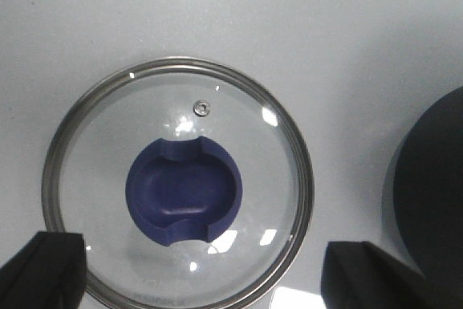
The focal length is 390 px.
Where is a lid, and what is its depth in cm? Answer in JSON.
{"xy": [178, 168], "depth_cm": 21.6}
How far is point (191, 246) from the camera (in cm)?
26.4
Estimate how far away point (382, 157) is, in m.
0.277
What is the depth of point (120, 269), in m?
0.260
